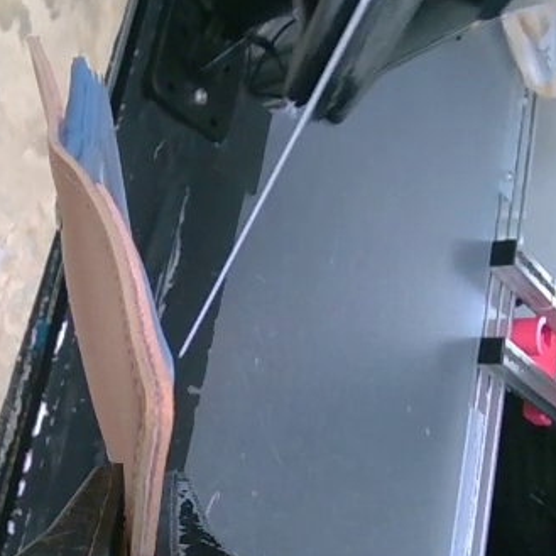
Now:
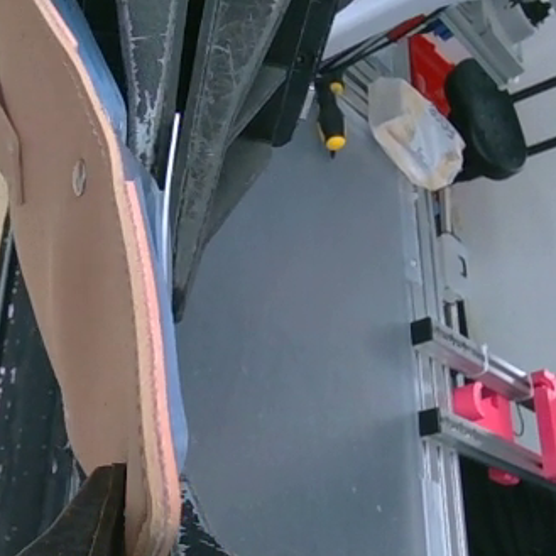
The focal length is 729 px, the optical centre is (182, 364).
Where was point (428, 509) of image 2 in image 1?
[468, 439]
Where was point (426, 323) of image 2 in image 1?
[510, 246]
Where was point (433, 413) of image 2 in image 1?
[498, 342]
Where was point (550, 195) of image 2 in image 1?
out of view
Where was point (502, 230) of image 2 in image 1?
out of view
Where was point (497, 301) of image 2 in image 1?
[533, 228]
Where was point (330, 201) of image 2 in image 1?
[444, 89]
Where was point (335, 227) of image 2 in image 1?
[444, 120]
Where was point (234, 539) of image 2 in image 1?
[291, 443]
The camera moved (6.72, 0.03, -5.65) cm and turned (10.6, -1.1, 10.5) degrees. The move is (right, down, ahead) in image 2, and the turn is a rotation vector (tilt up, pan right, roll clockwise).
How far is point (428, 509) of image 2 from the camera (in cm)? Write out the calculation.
Same point in image 1: (468, 439)
Lens distortion: small
Corrected for the turn = (468, 439) rotated by (-10.6, 1.1, -10.5) degrees = (515, 522)
Shift in x = 515 - 428 = 87 px
Pixels from centre = 515 - 182 = 333 px
Depth = (focal length × move right - pixels from centre × move ahead) / shift = (729 × 6.72 - 333 × (-5.65)) / 87 = (4898.88 - (-1881.45)) / 87 = 6780.33 / 87 = 77.9 cm
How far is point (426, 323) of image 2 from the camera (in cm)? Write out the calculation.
Same point in image 1: (510, 246)
Lens distortion: small
Corrected for the turn = (510, 246) rotated by (-10.6, 1.1, -10.5) degrees = (506, 323)
Shift in x = 506 - 426 = 80 px
Pixels from centre = 506 - 182 = 324 px
Depth = (focal length × move right - pixels from centre × move ahead) / shift = (729 × 6.72 - 324 × (-5.65)) / 80 = (4898.88 - (-1830.6)) / 80 = 6729.48 / 80 = 84.1 cm
